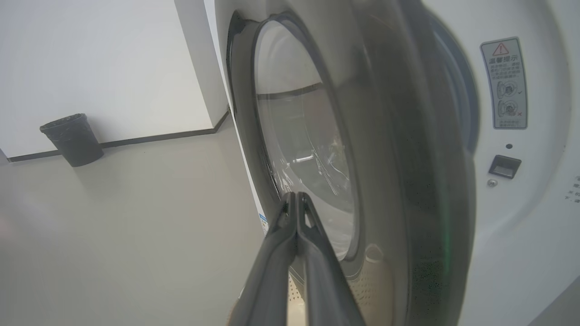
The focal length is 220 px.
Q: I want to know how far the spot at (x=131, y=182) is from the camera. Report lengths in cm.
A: 120.0 centimetres
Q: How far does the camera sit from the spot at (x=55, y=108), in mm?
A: 1316 millimetres
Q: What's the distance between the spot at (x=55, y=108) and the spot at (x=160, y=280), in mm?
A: 1415 millimetres
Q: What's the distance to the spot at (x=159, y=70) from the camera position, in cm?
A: 127.5 centimetres
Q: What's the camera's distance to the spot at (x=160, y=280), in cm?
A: 66.2 centimetres
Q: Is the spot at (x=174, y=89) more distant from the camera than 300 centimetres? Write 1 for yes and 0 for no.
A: 0
